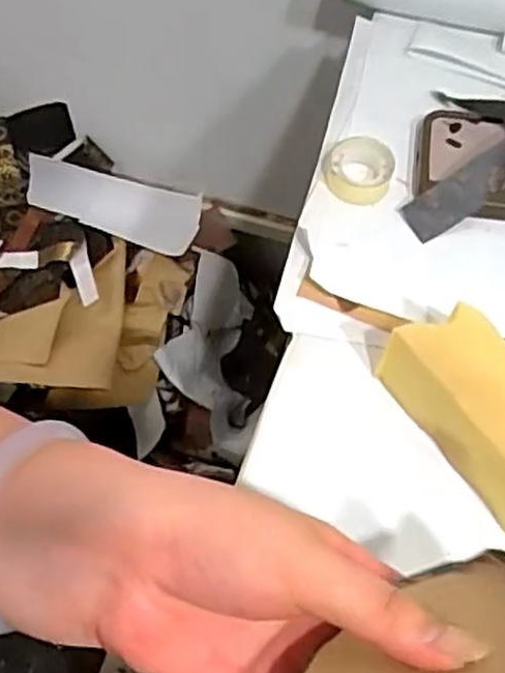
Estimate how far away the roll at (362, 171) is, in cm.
47.2
